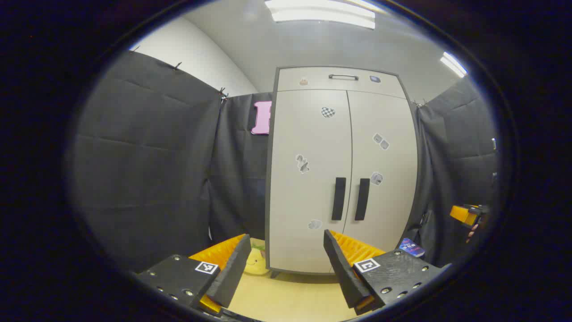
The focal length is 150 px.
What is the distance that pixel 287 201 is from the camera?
0.44 meters

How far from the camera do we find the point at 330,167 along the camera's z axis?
1.337 ft

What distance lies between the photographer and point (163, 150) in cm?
62.9

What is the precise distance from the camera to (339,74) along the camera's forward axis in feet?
1.29

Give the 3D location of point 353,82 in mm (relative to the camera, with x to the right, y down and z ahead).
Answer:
(247, -332, 390)

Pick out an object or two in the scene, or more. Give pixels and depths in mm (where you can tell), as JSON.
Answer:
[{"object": "wooden floor", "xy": [286, 299]}, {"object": "shoe cabinet", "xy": [313, 179], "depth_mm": 421}]

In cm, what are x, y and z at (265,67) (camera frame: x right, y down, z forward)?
(-30.9, -176.8, 181.3)

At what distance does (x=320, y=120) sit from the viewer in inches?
16.54

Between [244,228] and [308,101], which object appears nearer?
[308,101]

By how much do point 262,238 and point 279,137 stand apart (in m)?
0.94

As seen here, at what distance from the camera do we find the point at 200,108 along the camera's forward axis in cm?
90.3

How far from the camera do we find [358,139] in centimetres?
38.4

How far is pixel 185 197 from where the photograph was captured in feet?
2.50

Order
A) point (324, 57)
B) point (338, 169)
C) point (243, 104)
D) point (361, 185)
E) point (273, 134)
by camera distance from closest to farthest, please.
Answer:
point (361, 185) < point (338, 169) < point (273, 134) < point (243, 104) < point (324, 57)

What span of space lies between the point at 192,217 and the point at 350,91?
1191 millimetres

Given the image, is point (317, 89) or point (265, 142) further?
point (265, 142)

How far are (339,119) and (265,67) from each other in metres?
2.19

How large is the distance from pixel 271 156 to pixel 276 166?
4.3 centimetres
